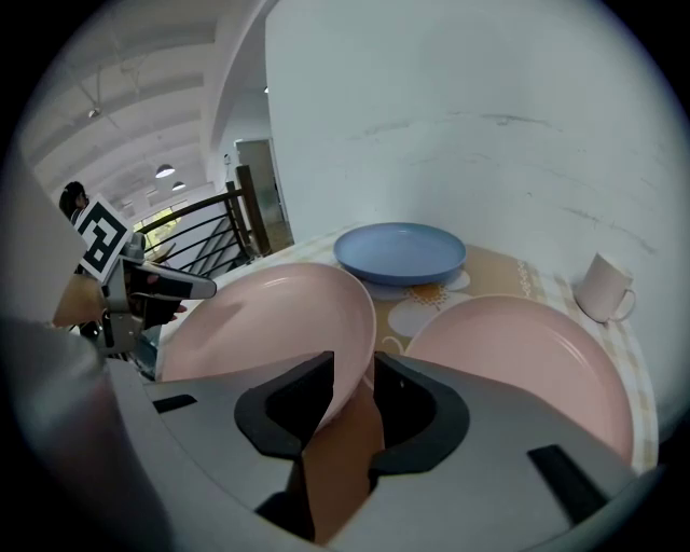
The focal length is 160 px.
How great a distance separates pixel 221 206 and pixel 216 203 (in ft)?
3.19

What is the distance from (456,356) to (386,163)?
0.46 metres

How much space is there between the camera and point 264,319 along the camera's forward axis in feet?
0.57

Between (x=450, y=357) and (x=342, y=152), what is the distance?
23.46 inches

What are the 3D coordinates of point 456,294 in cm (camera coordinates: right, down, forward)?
(14.6, 3.0, 20.4)

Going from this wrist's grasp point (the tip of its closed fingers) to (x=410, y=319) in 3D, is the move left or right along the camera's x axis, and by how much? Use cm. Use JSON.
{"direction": "right", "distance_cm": 7.5}

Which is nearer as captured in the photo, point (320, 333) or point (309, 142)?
point (320, 333)

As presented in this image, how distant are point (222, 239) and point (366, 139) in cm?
306.0

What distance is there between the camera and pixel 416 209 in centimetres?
39.3

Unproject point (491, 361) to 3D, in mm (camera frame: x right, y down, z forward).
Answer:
(130, 83, 113)

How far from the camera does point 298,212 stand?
0.81 metres

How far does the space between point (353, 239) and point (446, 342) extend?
10.99 inches

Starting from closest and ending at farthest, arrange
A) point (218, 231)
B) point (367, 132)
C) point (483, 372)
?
point (483, 372), point (367, 132), point (218, 231)

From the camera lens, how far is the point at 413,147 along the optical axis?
0.32m

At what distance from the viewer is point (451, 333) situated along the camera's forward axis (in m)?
0.13

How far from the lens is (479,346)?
0.410 feet

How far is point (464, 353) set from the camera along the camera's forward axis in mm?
122

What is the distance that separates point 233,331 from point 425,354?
0.667 ft

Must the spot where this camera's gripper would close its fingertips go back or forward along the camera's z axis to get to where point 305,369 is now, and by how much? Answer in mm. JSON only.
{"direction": "back", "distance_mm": 29}

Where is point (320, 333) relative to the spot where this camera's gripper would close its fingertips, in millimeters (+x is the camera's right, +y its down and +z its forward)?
(-24, 6, 46)

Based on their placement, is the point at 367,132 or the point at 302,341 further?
the point at 367,132

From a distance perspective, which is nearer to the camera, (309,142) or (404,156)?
(404,156)

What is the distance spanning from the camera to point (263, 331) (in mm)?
162

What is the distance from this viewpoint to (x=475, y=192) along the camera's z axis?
27.6 cm

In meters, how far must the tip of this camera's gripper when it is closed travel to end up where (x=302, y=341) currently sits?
0.06

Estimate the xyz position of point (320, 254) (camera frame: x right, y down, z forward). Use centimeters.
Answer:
(-6.9, -4.1, 35.4)

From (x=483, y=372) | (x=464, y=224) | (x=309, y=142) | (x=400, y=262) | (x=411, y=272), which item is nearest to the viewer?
(x=483, y=372)
